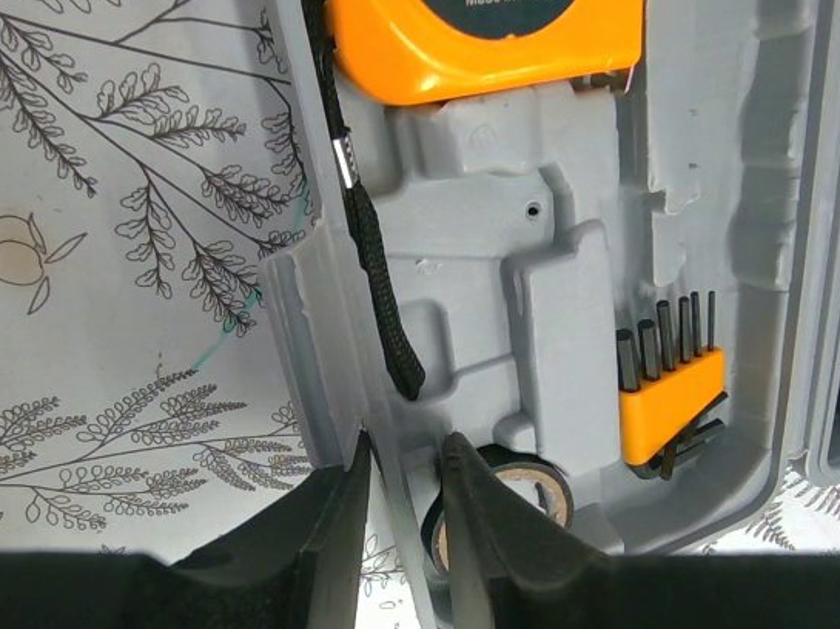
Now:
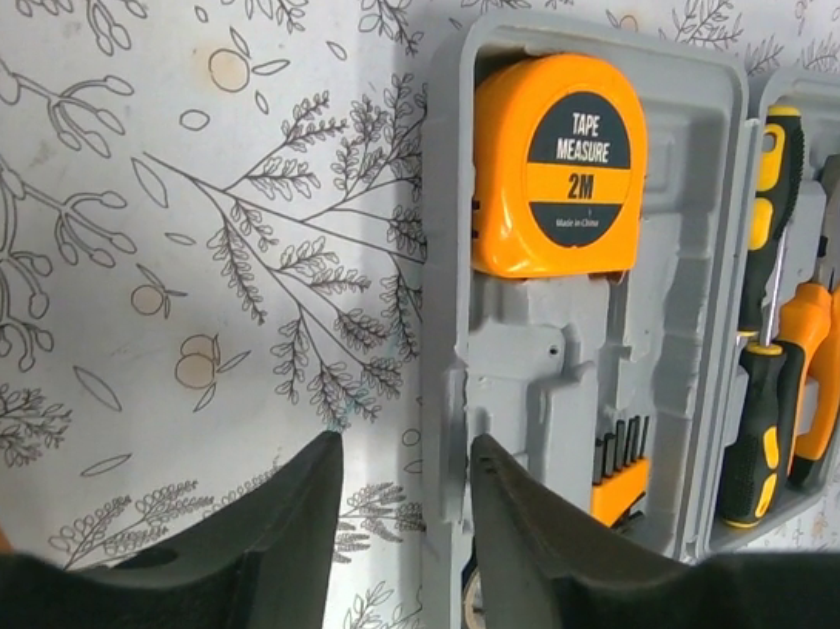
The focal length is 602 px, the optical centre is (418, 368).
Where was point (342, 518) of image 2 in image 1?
[273, 439]
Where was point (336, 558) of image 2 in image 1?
[273, 484]
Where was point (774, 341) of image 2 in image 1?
out of view
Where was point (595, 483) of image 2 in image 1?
[628, 389]
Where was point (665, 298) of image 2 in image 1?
[745, 114]
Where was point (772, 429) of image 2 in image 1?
out of view
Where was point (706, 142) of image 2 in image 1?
out of view
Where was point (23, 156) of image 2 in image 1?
out of view
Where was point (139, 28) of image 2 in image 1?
out of view
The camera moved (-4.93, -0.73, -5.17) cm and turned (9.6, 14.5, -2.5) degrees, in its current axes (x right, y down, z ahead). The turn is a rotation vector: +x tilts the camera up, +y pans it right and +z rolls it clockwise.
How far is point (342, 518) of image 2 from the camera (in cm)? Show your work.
In image 1: (273, 439)
Lens distortion: small
Corrected for the turn = (273, 439) rotated by (-9.6, -14.5, 2.5) degrees = (82, 547)
Shift in x = 82 − 342 = -260 px
Pixels from centre = 82 − 418 = -336 px
Depth = (focal length × move right − pixels from centre × move ahead) / shift = (602 × (-4.93) − (-336) × (-5.17)) / (-260) = (-2967.86 − 1737.12) / (-260) = -4704.98 / (-260) = 18.1 cm
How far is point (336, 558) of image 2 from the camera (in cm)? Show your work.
In image 1: (273, 484)
Lens distortion: small
Corrected for the turn = (273, 484) rotated by (-9.6, -14.5, 2.5) degrees = (76, 601)
Shift in x = 76 − 336 = -260 px
Pixels from centre = 76 − 418 = -342 px
Depth = (focal length × move right − pixels from centre × move ahead) / shift = (602 × (-4.93) − (-342) × (-5.17)) / (-260) = (-2967.86 − 1768.14) / (-260) = -4736 / (-260) = 18.2 cm
